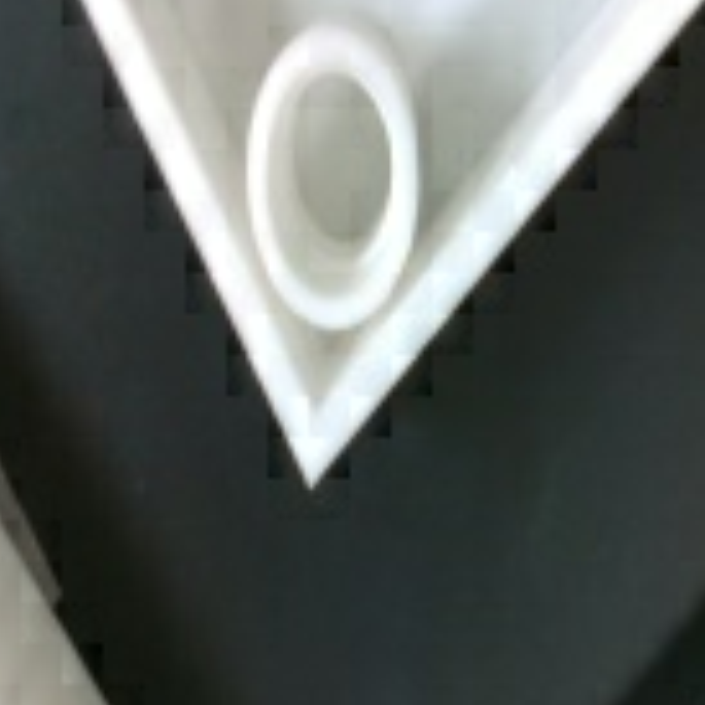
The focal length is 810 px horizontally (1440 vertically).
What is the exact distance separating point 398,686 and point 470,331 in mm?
55

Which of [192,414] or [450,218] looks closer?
[450,218]

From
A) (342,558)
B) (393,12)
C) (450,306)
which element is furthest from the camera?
(342,558)

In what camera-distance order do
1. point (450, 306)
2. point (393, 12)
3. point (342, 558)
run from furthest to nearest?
point (342, 558) > point (393, 12) > point (450, 306)

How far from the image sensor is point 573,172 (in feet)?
0.594

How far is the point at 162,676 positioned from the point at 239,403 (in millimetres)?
45

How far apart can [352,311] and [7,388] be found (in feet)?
0.285

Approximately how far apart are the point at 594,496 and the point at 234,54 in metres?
0.101

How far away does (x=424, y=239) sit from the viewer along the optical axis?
18.1 cm

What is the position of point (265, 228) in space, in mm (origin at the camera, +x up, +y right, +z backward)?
(13, -17, -160)

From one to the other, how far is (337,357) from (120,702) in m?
0.084

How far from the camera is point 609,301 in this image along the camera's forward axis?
0.606 feet

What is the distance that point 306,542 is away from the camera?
0.198 meters

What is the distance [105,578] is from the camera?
0.203 m

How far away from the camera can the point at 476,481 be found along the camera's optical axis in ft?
0.633

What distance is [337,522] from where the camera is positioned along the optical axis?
19.7 centimetres

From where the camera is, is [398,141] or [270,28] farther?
[270,28]

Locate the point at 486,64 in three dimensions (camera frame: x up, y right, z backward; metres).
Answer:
(0.036, 0.029, -0.178)

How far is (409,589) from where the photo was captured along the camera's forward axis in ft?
0.651

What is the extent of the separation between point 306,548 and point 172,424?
0.035 m

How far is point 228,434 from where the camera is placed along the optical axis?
19.5 centimetres

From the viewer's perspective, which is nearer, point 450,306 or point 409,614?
point 450,306

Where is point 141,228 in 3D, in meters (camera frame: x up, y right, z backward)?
(0.015, -0.047, -0.189)
